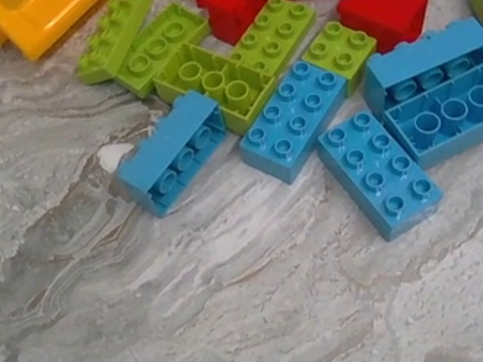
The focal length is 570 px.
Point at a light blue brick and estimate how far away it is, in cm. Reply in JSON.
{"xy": [396, 194], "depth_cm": 27.7}
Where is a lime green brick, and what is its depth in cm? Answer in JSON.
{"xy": [342, 48], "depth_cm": 32.3}
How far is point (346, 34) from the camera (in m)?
0.327
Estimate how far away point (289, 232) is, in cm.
30.2
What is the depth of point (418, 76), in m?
0.297
